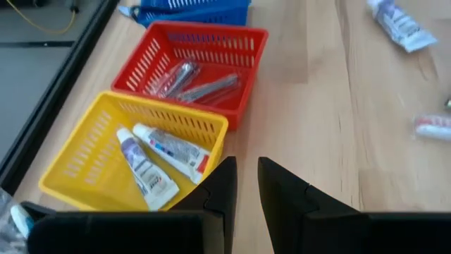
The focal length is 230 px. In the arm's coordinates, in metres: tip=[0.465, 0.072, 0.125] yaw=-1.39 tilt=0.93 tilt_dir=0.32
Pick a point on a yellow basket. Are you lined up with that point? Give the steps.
Yellow basket: pixel (84, 165)
Where the gripper would land if lowered vertically: (262, 220)
Gap right in the picture ≈ -0.182 m
Gap up in the picture ≈ 0.054 m
Picture right, in the arm's axes = (cos(yaw), sin(yaw)) = (cos(-1.39), sin(-1.39)) = (0.180, -0.984)
Picture up, in the arm's axes = (-sin(yaw), cos(yaw)) = (0.984, 0.180)
Move = gap right × picture right + gap up × picture up = -0.182 × (0.180, -0.984) + 0.054 × (0.984, 0.180) = (0.020, 0.189) m
Target = tip + move = (0.465, 0.072) + (0.020, 0.189) = (0.485, 0.261) m
Length of the move = √(0.020² + 0.189²) = 0.190 m
Lined up (within 0.02 m)? 0.190 ≥ 0.02, so no
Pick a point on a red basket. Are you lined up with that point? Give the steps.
Red basket: pixel (239, 53)
Where the gripper would land if lowered vertically: (262, 220)
Gap right in the picture ≈ -0.011 m
Gap up in the picture ≈ 0.187 m
Picture right, in the arm's axes = (cos(yaw), sin(yaw)) = (cos(-1.39), sin(-1.39)) = (0.180, -0.984)
Picture up, in the arm's axes = (-sin(yaw), cos(yaw)) = (0.984, 0.180)
Move = gap right × picture right + gap up × picture up = -0.011 × (0.180, -0.984) + 0.187 × (0.984, 0.180) = (0.182, 0.044) m
Target = tip + move = (0.465, 0.072) + (0.182, 0.044) = (0.647, 0.116) m
Length of the move = √(0.182² + 0.044²) = 0.187 m
Lined up (within 0.02 m)? 0.187 ≥ 0.02, so no
